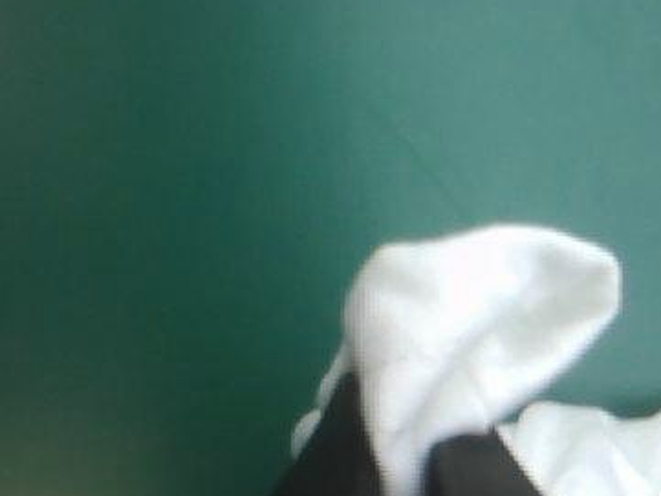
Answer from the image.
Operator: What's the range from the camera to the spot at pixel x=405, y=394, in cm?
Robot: 10.6 centimetres
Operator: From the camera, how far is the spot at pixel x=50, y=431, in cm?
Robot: 31.5 centimetres
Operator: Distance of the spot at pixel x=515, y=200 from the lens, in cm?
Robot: 31.1 centimetres
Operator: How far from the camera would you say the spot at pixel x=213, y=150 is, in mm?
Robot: 321 millimetres
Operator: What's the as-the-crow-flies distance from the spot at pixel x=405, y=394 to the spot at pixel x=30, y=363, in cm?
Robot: 23.9 centimetres
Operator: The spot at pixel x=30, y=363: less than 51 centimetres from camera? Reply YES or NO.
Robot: YES
